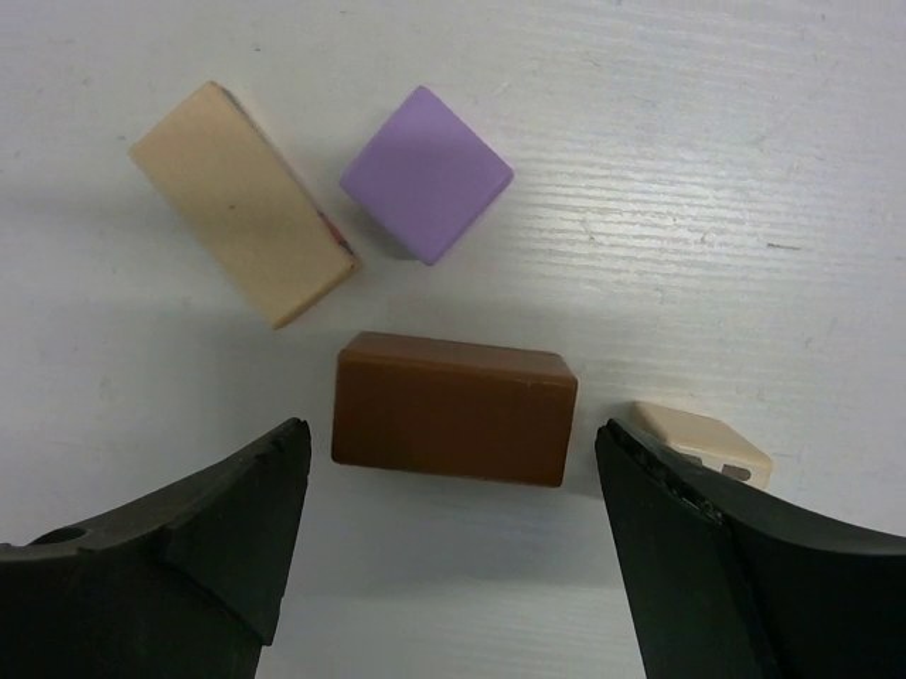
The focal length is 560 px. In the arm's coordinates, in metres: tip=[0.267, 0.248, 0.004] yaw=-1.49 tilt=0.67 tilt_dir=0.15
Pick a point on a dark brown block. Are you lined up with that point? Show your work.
Dark brown block: at (453, 408)
Where the gripper would land if it went straight down: (452, 430)
Gap right in the image ≈ 0.001 m
Gap up in the image ≈ 0.009 m
Image right, in the arm's axes = (cos(yaw), sin(yaw)) = (cos(-1.49), sin(-1.49)) = (0.081, -0.997)
Image up, in the arm's axes = (-sin(yaw), cos(yaw)) = (0.997, 0.081)
Move = gap right × image right + gap up × image up = 0.001 × (0.081, -0.997) + 0.009 × (0.997, 0.081) = (0.009, 0.000) m
New position = tip + move = (0.267, 0.248) + (0.009, 0.000) = (0.276, 0.248) m
Distance to move = √(0.009² + 0.000²) = 0.009 m
Lined up (within 0.02 m)? 0.009 < 0.02, so yes
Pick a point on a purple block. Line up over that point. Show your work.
Purple block: at (426, 173)
Where the gripper would land if it went straight down: (452, 430)
Gap right in the image ≈ -0.004 m
Gap up in the image ≈ 0.065 m
Image right, in the arm's axes = (cos(yaw), sin(yaw)) = (cos(-1.49), sin(-1.49)) = (0.081, -0.997)
Image up, in the arm's axes = (-sin(yaw), cos(yaw)) = (0.997, 0.081)
Move = gap right × image right + gap up × image up = -0.004 × (0.081, -0.997) + 0.065 × (0.997, 0.081) = (0.064, 0.009) m
New position = tip + move = (0.267, 0.248) + (0.064, 0.009) = (0.331, 0.257) m
Distance to move = √(0.064² + 0.009²) = 0.065 m
Already lined up (within 0.02 m)? 0.065 ≥ 0.02, so no
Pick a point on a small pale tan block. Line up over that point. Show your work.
Small pale tan block: at (694, 437)
Where the gripper would land if it went straight down: (452, 430)
Gap right in the image ≈ 0.064 m
Gap up in the image ≈ -0.002 m
Image right, in the arm's axes = (cos(yaw), sin(yaw)) = (cos(-1.49), sin(-1.49)) = (0.081, -0.997)
Image up, in the arm's axes = (-sin(yaw), cos(yaw)) = (0.997, 0.081)
Move = gap right × image right + gap up × image up = 0.064 × (0.081, -0.997) + (-0.002) × (0.997, 0.081) = (0.003, -0.064) m
New position = tip + move = (0.267, 0.248) + (0.003, -0.064) = (0.270, 0.184) m
Distance to move = √(0.003² + (-0.064)²) = 0.064 m
Already lined up (within 0.02 m)? 0.064 ≥ 0.02, so no
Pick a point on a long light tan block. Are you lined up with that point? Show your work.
Long light tan block: at (242, 202)
Where the gripper would land if it went straight down: (452, 430)
Gap right in the image ≈ -0.053 m
Gap up in the image ≈ 0.060 m
Image right, in the arm's axes = (cos(yaw), sin(yaw)) = (cos(-1.49), sin(-1.49)) = (0.081, -0.997)
Image up, in the arm's axes = (-sin(yaw), cos(yaw)) = (0.997, 0.081)
Move = gap right × image right + gap up × image up = -0.053 × (0.081, -0.997) + 0.060 × (0.997, 0.081) = (0.056, 0.058) m
New position = tip + move = (0.267, 0.248) + (0.056, 0.058) = (0.323, 0.306) m
Distance to move = √(0.056² + 0.058²) = 0.081 m
Lined up (within 0.02 m)? 0.081 ≥ 0.02, so no
